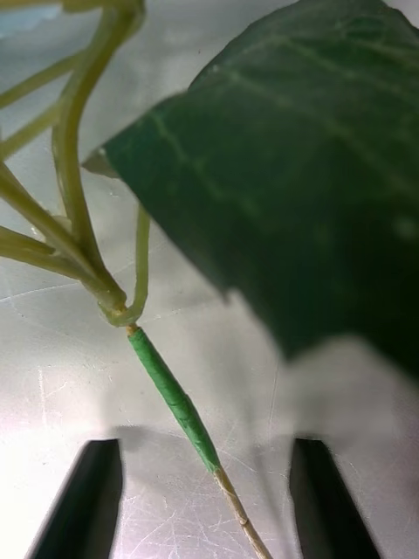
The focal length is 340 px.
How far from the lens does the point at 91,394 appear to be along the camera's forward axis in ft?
0.341

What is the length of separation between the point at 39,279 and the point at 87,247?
0.058ft

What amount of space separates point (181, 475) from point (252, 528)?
33 millimetres

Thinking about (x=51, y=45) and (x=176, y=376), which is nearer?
(x=51, y=45)

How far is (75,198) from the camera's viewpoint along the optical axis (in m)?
0.084

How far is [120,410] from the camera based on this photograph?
0.344 ft

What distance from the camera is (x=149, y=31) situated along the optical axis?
0.071m

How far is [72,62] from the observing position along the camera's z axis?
0.075 metres

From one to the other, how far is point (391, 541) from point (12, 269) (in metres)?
0.148

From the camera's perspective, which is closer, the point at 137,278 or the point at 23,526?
the point at 137,278

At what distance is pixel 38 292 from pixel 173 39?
7.0 cm

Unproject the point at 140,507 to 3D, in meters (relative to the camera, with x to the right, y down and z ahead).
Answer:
(-0.023, 0.079, 0.118)

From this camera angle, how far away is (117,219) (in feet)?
0.279

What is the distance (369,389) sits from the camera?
0.095 meters

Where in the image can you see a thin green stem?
(174,405)

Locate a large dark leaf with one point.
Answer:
(296,183)

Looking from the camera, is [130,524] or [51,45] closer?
[51,45]

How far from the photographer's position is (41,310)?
96 millimetres

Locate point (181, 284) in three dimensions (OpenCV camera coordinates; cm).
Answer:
(-0.7, 0.1, 8.9)
